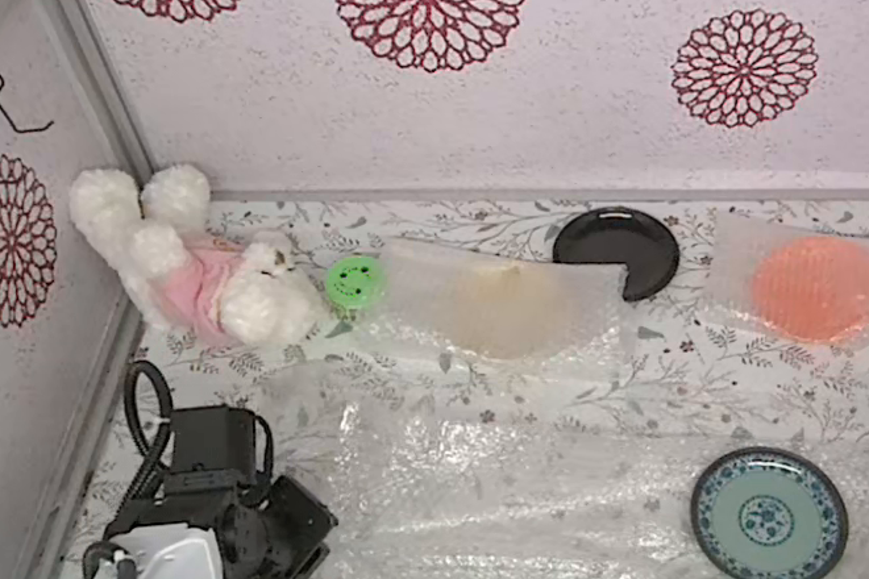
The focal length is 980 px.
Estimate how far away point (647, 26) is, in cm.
109.7
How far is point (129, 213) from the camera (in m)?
1.09
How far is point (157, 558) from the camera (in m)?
0.58
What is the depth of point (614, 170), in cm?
124.9
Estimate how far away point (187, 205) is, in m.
1.15
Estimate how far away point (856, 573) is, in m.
0.91
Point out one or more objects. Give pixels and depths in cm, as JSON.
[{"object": "dark grey plate", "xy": [612, 233], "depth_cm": 118.0}, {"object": "white plush bunny pink dress", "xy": [178, 271], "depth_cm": 99.6}, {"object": "orange plate in bubble wrap", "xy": [832, 280], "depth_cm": 110.8}, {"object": "yellow plate in bubble wrap", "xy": [474, 304], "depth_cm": 109.7}, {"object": "green round toy", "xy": [357, 282], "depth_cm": 109.1}]
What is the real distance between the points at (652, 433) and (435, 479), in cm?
23.5
